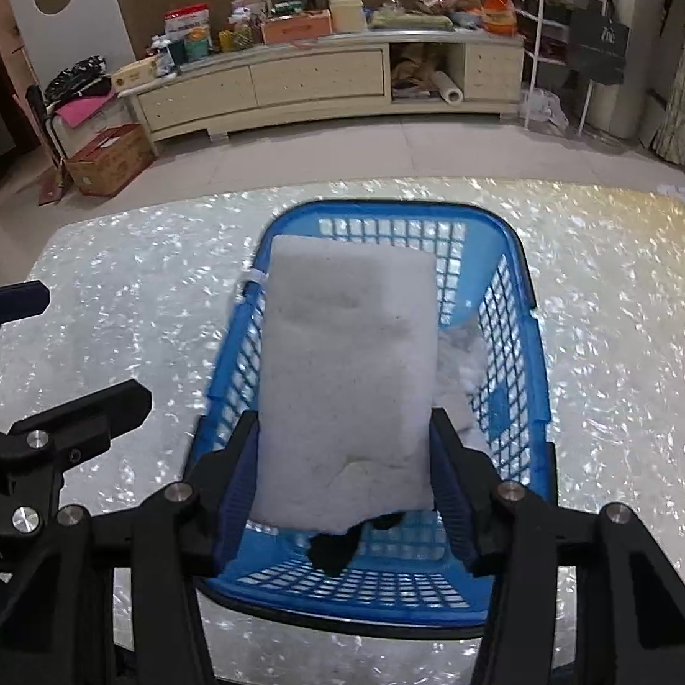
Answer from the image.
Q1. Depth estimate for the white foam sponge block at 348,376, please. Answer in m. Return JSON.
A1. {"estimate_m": 0.113}

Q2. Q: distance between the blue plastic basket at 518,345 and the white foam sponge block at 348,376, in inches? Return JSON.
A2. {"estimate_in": 5.4}

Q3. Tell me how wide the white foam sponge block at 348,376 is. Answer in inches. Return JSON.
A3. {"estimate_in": 2.1}

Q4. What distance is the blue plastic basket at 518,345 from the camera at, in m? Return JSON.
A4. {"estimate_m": 0.206}

